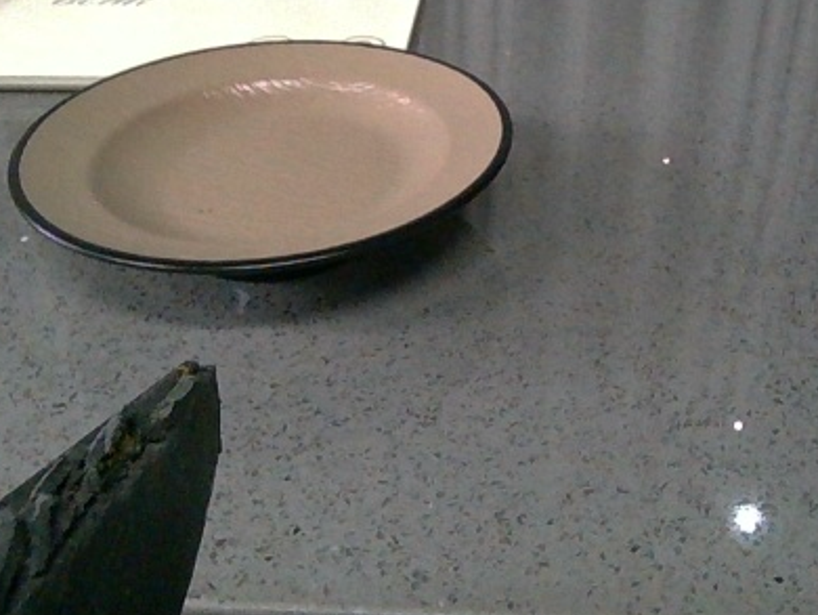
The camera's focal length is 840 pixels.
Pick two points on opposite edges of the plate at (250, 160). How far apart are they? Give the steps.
Physical span ≈ 21.3 cm
Edges: (11, 159), (504, 159)
Span in pixels = 504 − 11 = 493 px
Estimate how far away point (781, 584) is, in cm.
24.1
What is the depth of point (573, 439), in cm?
28.8
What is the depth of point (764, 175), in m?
0.452
